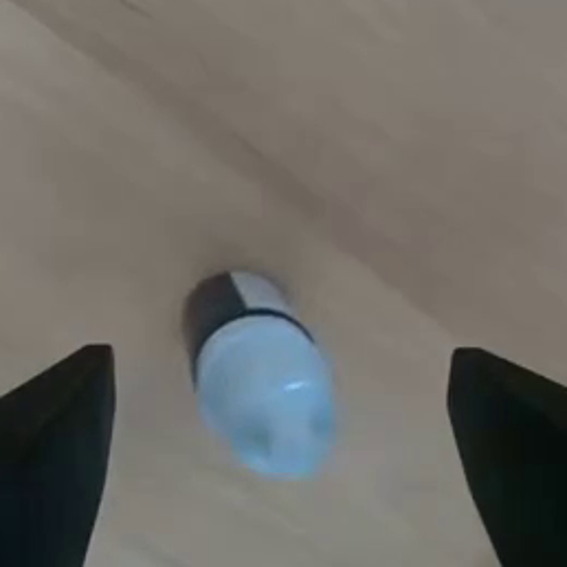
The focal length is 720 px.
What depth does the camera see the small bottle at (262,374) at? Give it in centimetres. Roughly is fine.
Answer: 9 centimetres.
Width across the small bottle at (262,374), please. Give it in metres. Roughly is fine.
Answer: 0.02 metres.
